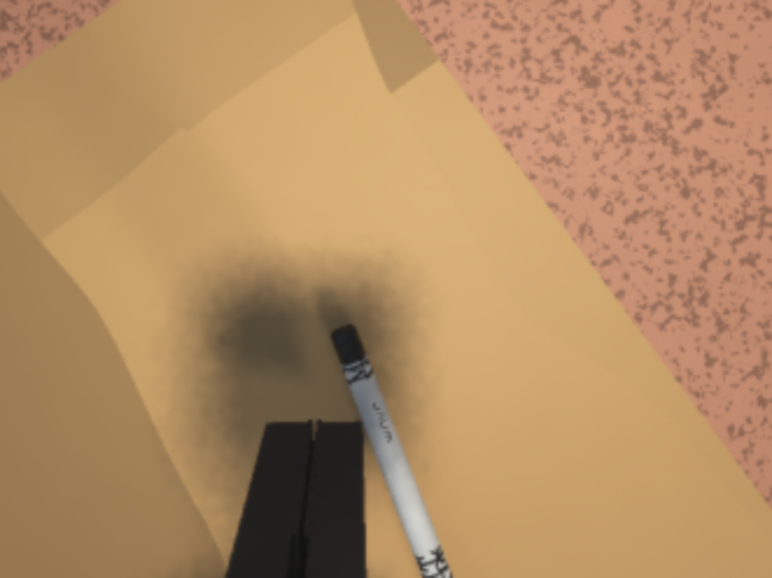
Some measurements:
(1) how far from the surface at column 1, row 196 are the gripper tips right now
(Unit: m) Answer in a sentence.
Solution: The surface at column 1, row 196 is located 0.113 metres from the end effector's fingertips.
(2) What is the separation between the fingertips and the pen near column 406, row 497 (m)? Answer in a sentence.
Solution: The pen near column 406, row 497 lies roughly 0.027 metres from the fingertips.
